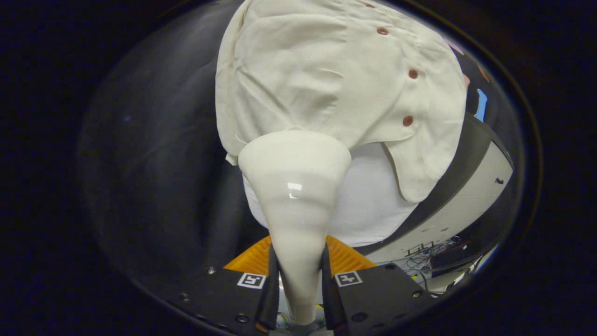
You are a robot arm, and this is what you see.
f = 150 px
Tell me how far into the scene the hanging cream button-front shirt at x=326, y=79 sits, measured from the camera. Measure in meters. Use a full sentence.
The range from the camera to the hanging cream button-front shirt at x=326, y=79 is 0.121 m.
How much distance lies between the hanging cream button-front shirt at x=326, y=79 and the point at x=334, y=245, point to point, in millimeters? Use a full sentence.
A string stretched from the hanging cream button-front shirt at x=326, y=79 to the point at x=334, y=245 would measure 181 mm.
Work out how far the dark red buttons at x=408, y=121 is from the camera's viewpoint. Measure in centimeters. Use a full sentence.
Relative to the camera, the dark red buttons at x=408, y=121 sits at a depth of 13.1 cm.
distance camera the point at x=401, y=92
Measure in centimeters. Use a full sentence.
The point at x=401, y=92 has a depth from the camera of 11.2 cm.
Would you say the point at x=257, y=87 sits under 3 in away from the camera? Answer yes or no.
no
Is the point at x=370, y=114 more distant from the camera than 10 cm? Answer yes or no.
yes
